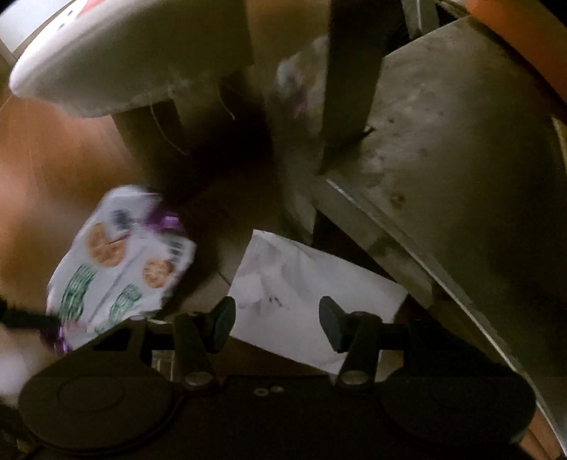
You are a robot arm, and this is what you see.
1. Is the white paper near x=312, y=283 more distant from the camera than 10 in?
no
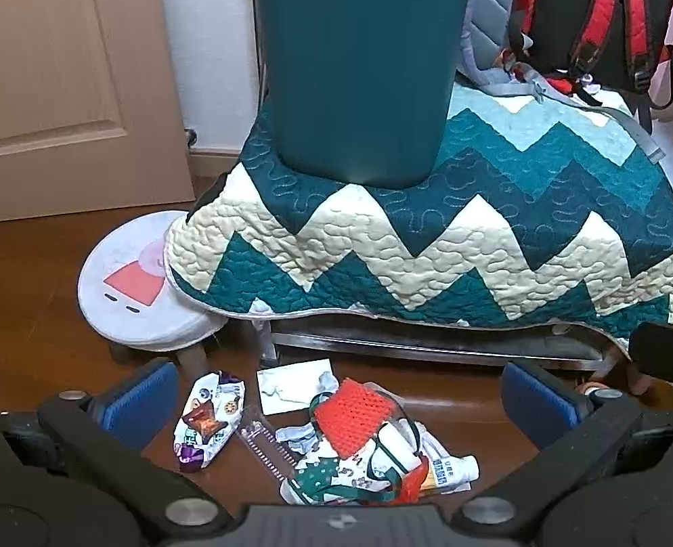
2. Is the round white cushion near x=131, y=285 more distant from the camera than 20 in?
yes
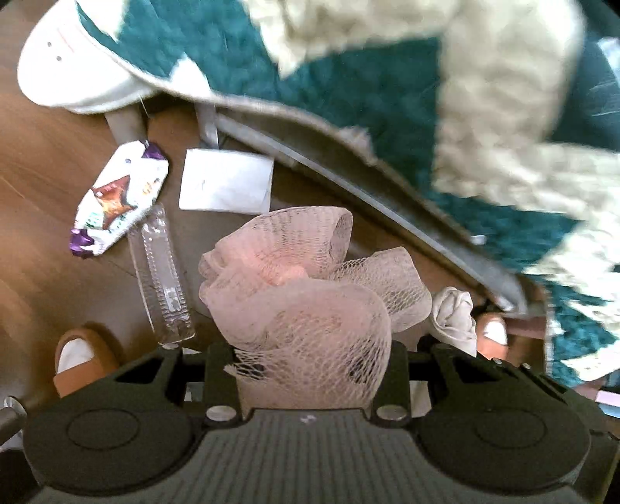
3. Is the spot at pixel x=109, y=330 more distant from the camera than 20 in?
no
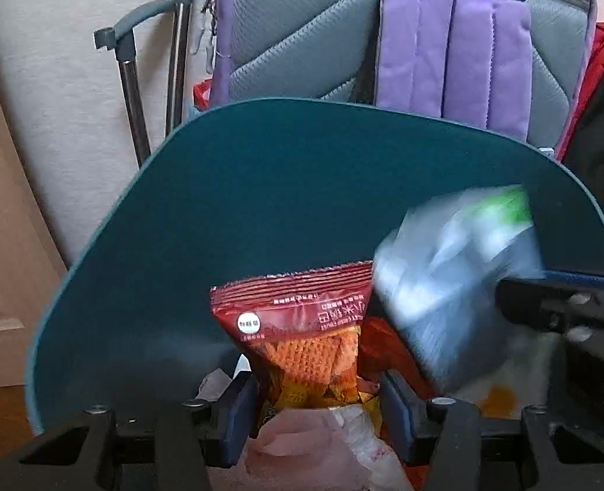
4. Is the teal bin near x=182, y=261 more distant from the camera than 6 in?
yes
